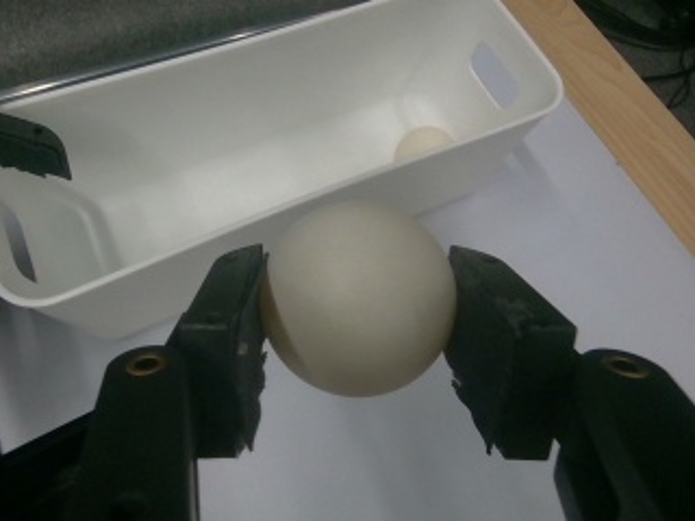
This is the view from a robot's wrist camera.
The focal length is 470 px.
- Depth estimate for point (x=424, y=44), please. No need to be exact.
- About 30 cm.
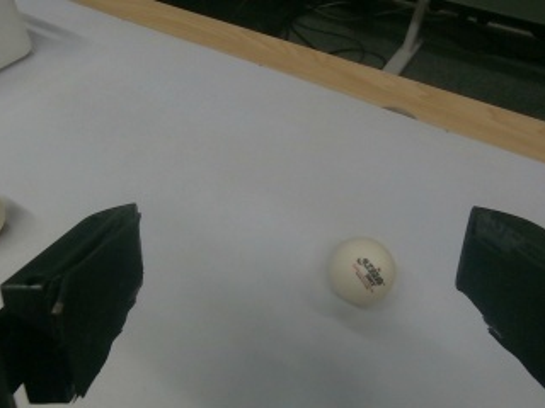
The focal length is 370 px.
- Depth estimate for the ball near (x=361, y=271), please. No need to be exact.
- About 21 cm.
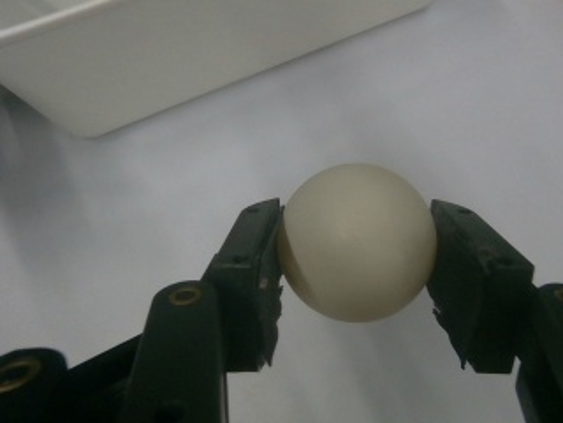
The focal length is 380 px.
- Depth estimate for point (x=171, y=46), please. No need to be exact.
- About 19 cm.
